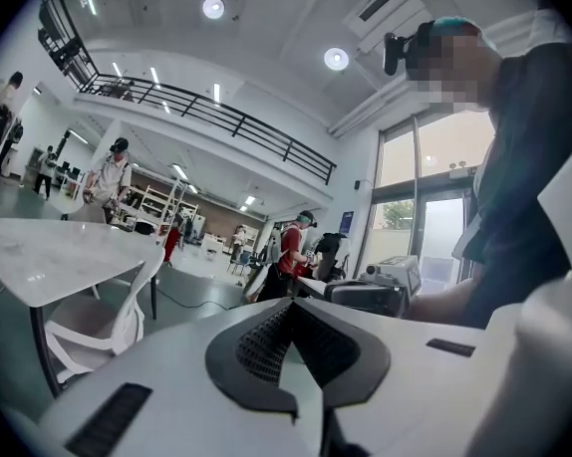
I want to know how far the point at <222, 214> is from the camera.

Approximately 598.0 cm.

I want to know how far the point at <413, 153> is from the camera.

Approximately 212.0 cm.

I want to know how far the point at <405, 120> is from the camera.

Approximately 232.6 cm.

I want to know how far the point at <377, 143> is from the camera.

Approximately 287.6 cm.

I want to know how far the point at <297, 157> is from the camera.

Approximately 334.1 cm.

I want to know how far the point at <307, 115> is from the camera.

Approximately 359.9 cm.

